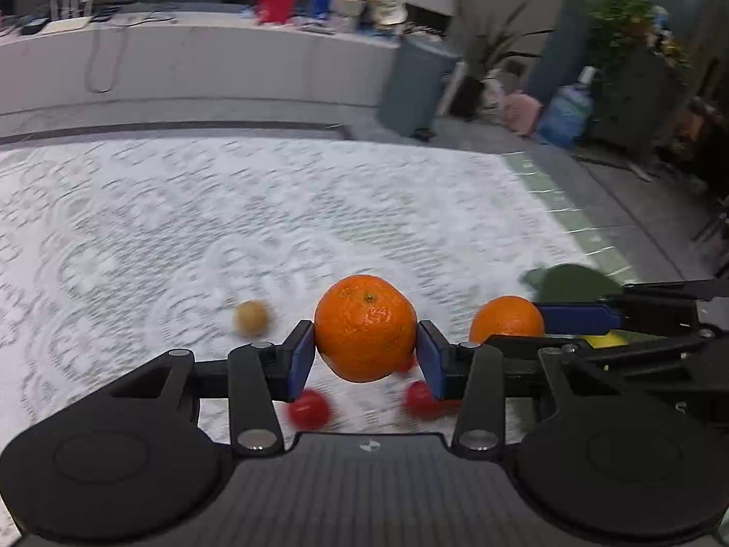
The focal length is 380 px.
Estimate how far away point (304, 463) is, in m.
0.055
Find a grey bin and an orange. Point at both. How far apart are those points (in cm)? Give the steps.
Grey bin: pixel (413, 87), depth ≈ 143.7 cm
Orange: pixel (366, 323), depth ≈ 13.6 cm
Difference in the image plane ≈ 67.1 cm
Depth difference = 143.7 - 13.6 = 130.1 cm
Distance = √(difference in the image plane² + depth difference²) = √(67.1² + 130.1²) = 146.4 cm
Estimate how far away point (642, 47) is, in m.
1.901
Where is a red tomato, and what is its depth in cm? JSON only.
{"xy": [309, 412], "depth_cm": 22.4}
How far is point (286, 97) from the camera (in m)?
1.482
